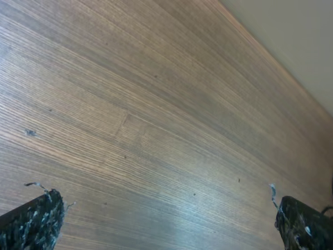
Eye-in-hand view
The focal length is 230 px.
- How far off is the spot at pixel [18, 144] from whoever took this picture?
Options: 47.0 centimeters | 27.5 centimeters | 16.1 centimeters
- 27.5 centimeters
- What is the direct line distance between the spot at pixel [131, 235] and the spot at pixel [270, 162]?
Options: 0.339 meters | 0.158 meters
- 0.339 meters
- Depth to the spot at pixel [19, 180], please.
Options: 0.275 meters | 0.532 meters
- 0.275 meters
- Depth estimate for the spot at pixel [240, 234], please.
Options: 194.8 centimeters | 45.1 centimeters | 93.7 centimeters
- 45.1 centimeters
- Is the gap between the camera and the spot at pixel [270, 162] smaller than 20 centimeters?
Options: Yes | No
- No
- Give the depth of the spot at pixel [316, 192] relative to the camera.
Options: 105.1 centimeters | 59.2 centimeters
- 59.2 centimeters
